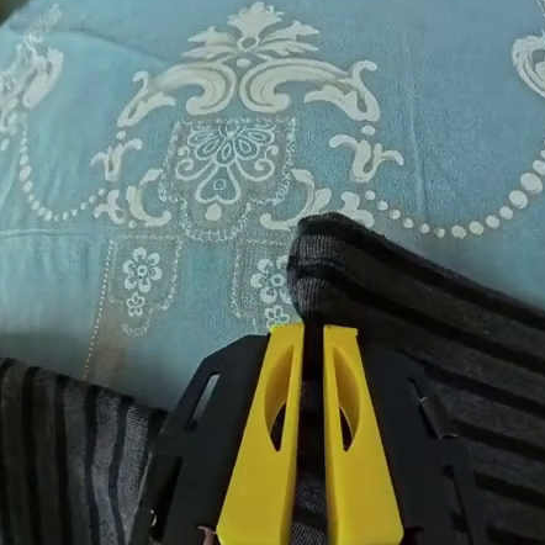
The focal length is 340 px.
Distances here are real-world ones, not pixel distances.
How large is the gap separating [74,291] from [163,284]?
0.343ft

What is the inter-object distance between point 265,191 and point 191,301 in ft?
0.37

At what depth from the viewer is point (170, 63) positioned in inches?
14.54

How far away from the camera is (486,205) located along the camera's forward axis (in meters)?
0.26

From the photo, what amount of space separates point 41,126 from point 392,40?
0.44m

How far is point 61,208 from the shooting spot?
1.143 ft

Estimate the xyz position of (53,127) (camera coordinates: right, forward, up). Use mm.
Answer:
(-283, 390, 197)

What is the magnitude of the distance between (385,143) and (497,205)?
0.11 metres

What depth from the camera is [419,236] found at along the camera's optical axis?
0.860ft

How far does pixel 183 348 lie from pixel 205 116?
227mm

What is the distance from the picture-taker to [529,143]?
10.51 inches

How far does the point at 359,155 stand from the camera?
0.29 meters

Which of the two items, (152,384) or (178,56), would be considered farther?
(178,56)

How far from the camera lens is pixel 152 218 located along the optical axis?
316 millimetres

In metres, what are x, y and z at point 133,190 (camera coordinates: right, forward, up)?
(-0.137, 0.330, 0.084)

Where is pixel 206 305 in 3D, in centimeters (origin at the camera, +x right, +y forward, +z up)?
(-5.5, 28.1, -2.6)

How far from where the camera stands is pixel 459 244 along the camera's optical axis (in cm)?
25.4

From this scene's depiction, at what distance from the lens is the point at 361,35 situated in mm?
332

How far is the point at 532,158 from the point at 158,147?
0.36m
